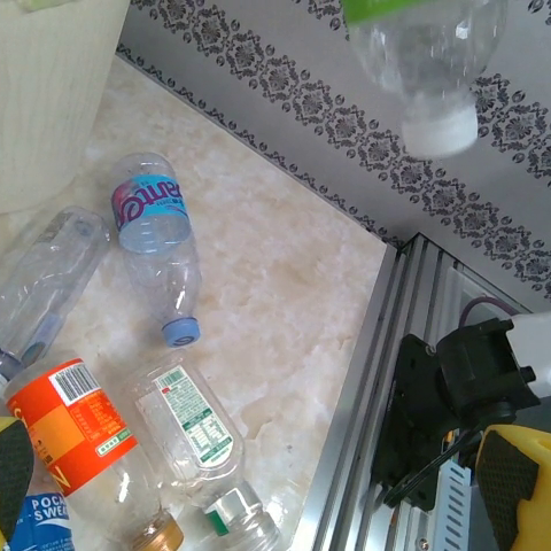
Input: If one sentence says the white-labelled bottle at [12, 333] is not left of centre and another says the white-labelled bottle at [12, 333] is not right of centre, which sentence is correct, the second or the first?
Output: the second
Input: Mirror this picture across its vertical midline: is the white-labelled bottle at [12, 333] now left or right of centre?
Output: right
